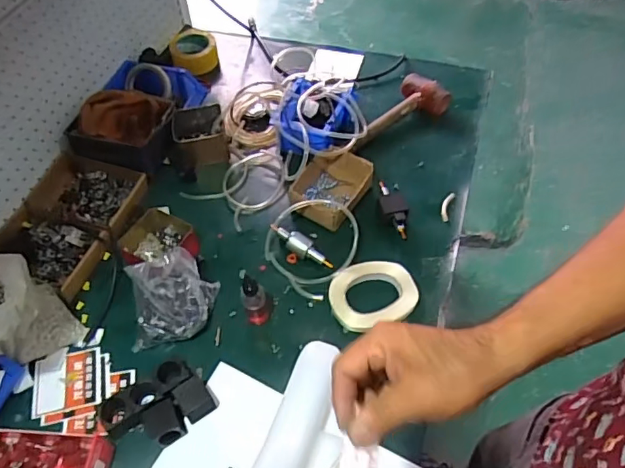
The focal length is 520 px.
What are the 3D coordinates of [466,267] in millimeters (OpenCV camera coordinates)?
(500, 110, 1714)

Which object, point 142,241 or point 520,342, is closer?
point 520,342

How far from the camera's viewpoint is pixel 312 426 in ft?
2.025

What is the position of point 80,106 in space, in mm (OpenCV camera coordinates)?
(-444, -243, 956)

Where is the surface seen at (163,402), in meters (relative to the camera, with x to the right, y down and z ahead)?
(-0.203, 0.230, 0.689)

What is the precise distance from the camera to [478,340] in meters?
0.390

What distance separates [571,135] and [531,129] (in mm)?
166

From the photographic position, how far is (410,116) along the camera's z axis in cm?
105.9

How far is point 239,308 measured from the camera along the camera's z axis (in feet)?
2.658

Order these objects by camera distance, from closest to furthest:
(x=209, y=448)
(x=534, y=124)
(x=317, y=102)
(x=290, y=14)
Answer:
(x=209, y=448) < (x=317, y=102) < (x=534, y=124) < (x=290, y=14)

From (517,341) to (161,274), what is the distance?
53.3 centimetres

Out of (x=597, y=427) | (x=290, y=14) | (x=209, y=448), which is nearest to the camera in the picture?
(x=597, y=427)

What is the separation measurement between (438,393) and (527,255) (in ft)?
4.946

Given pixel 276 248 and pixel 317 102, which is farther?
pixel 317 102

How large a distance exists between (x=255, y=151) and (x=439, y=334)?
0.687m

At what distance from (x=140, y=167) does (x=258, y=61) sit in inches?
15.28

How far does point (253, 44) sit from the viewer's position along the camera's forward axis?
4.003 feet

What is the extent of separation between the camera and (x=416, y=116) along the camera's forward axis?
1.063 m

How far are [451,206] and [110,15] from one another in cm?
74.7

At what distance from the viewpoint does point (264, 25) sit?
2.465 metres

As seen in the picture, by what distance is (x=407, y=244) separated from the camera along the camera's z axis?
871 millimetres

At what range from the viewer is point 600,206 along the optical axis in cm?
193.2

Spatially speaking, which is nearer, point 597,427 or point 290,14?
point 597,427
